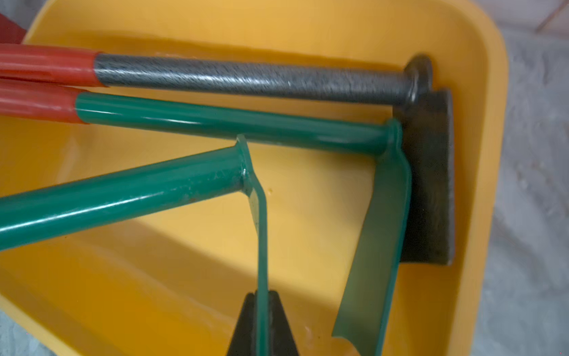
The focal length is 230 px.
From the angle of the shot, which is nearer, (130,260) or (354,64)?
(354,64)

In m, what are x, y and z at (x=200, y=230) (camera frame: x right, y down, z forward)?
(-0.073, 0.042, 0.190)

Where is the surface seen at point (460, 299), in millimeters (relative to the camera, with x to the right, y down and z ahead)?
(70, 46, 99)

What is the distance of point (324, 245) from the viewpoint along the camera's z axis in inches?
6.91

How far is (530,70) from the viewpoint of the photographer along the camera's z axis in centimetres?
18.4

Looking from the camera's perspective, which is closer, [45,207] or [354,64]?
[45,207]

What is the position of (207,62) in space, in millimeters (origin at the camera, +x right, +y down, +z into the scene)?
(-53, -74, 151)

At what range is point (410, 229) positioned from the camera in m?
0.127

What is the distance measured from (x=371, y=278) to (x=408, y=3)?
0.482 feet

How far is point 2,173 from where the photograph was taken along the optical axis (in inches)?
6.71

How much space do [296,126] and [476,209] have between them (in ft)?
0.316

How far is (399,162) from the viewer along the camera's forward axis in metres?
0.141

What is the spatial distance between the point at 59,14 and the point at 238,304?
0.906 feet

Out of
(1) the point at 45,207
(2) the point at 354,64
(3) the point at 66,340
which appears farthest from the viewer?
(2) the point at 354,64

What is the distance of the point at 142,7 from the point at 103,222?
0.604ft

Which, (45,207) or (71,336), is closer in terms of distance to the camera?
(45,207)

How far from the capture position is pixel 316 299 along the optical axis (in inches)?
6.63

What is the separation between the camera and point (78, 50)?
153mm

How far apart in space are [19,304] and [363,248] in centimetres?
22.5

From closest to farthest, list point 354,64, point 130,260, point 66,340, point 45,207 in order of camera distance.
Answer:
point 45,207 → point 66,340 → point 354,64 → point 130,260

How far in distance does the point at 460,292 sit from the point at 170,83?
0.191 metres

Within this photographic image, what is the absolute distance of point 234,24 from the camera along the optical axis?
173 mm

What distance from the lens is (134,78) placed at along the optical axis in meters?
0.151
